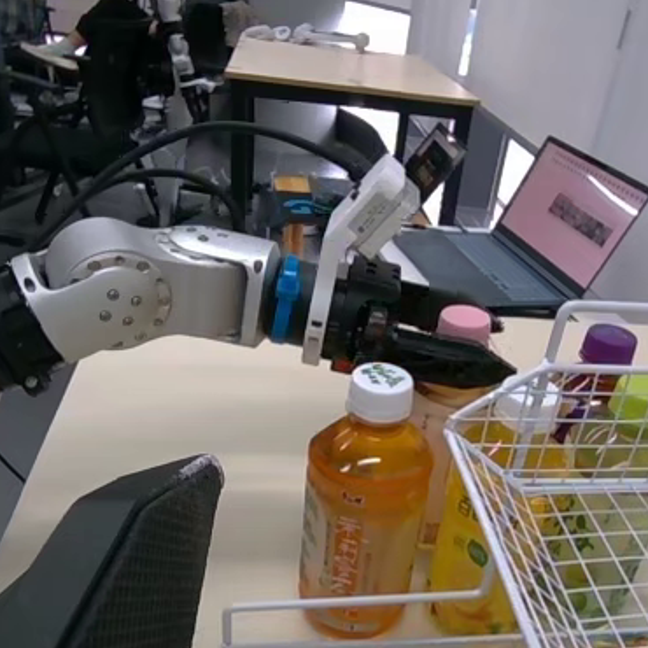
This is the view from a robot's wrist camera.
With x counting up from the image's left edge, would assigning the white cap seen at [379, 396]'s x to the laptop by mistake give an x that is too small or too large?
Too small
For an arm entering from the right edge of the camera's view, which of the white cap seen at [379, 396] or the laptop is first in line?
The laptop
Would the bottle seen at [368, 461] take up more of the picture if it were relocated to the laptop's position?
No
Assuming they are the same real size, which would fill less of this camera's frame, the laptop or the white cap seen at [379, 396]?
The laptop
